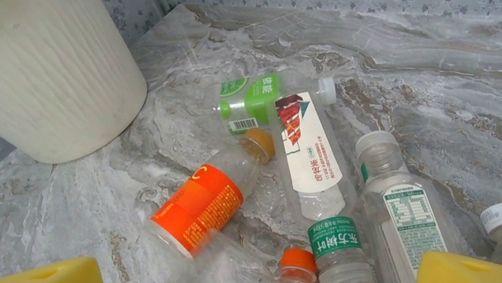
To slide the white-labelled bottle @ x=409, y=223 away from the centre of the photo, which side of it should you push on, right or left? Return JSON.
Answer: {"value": "left"}
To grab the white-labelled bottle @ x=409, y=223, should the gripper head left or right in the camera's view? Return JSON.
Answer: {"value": "right"}
